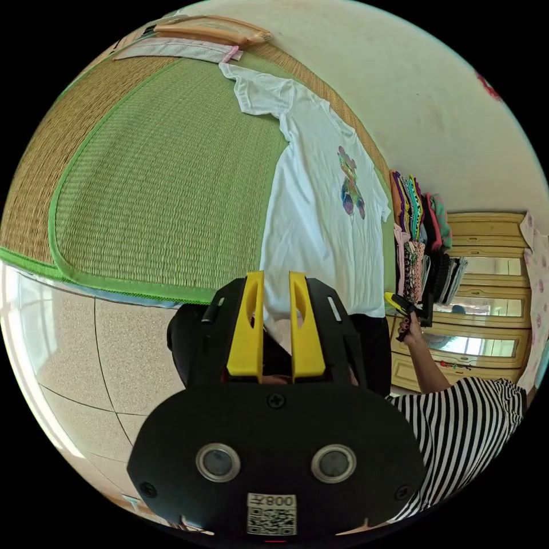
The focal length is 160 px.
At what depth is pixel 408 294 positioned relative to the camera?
28.52 inches

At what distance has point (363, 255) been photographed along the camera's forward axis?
17.50 inches

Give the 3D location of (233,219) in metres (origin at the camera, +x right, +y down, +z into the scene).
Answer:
(-0.058, -0.081, 0.203)

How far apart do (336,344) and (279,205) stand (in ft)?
0.780

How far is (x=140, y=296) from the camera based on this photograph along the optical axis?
0.139m

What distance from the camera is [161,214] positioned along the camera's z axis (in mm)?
147

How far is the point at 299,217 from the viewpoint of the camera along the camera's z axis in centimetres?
27.8

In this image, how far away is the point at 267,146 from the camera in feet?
0.767

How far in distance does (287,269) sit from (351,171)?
1.449 feet

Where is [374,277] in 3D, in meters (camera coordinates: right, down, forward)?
(0.347, -0.009, 0.506)

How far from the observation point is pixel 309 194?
284 mm

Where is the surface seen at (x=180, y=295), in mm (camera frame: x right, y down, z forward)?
(-109, 18, 164)

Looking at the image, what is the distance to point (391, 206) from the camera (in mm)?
753

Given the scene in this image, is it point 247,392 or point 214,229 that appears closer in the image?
point 247,392

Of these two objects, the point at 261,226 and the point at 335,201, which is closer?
the point at 261,226

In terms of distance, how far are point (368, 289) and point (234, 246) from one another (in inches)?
17.50

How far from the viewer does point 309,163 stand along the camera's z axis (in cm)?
29.7

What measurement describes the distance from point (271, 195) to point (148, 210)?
18.1 cm

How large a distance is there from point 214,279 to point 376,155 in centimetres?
108.8

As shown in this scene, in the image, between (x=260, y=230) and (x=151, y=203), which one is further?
(x=260, y=230)

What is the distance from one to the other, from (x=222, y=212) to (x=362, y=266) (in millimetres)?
412

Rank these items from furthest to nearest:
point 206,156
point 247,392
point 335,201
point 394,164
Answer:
point 394,164
point 335,201
point 206,156
point 247,392

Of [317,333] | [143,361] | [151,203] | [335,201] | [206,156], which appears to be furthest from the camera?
[143,361]
